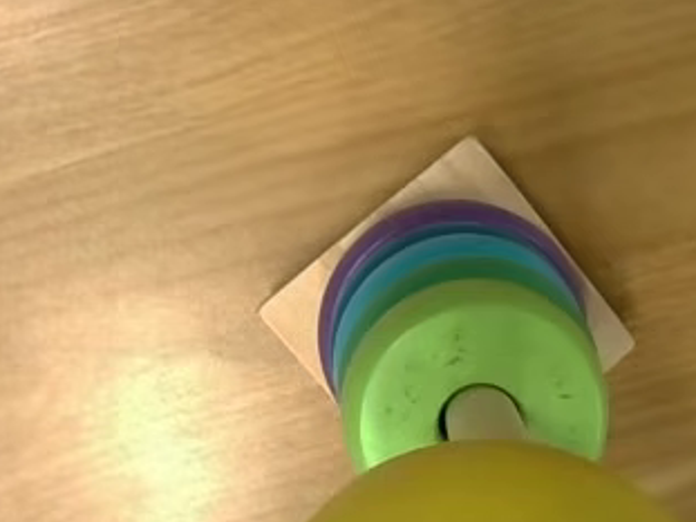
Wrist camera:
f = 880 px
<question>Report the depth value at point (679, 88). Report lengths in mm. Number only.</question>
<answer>272</answer>
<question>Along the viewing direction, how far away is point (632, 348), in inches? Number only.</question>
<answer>11.1</answer>
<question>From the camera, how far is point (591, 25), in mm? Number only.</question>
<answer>271</answer>
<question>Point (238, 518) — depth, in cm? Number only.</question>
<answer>29.5</answer>
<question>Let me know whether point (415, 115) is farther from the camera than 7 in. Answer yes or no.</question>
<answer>Yes.</answer>
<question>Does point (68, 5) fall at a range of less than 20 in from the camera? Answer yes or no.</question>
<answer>Yes.</answer>
